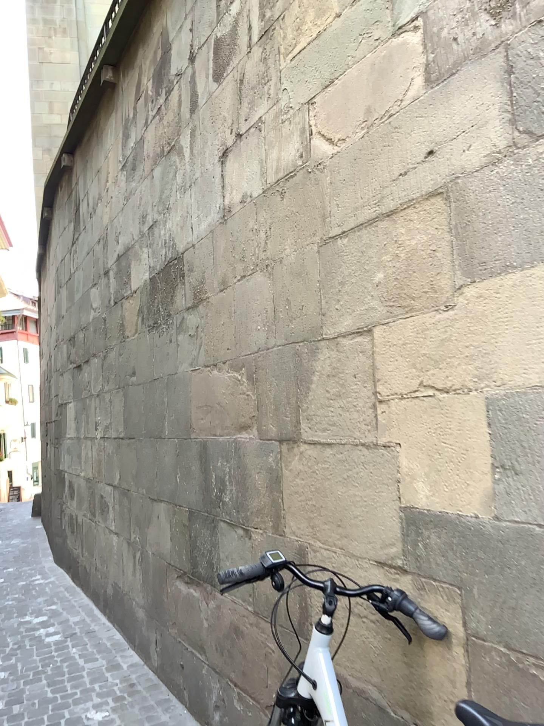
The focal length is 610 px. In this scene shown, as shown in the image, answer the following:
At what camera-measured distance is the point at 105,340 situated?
4707 mm

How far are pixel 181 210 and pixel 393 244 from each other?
5.60ft

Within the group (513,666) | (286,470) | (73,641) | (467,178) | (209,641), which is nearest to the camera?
(513,666)

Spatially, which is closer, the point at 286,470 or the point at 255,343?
the point at 286,470

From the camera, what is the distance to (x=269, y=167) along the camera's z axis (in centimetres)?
237

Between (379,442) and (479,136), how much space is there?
861 mm

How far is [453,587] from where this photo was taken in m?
1.53

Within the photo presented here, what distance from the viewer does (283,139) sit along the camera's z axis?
2.28 metres

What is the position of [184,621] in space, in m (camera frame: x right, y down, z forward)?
(-0.46, 1.34, 3.12)

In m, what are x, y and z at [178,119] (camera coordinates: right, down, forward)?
(-0.51, -1.30, 3.26)

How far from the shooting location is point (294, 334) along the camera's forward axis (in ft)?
7.17

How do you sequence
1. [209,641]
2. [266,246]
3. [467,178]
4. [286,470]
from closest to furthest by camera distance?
[467,178] → [286,470] → [266,246] → [209,641]

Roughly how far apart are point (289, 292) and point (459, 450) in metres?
0.94

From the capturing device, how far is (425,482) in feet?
5.29

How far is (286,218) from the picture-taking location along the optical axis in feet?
7.40

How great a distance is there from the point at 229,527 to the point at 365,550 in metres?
0.98

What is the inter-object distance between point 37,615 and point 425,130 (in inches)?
186

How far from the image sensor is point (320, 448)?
204cm

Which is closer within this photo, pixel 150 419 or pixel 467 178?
pixel 467 178

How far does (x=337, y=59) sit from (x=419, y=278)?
2.81 ft

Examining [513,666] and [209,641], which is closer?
[513,666]

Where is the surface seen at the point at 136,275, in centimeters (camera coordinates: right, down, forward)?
(-88, -55, 391)

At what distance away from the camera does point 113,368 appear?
14.7ft
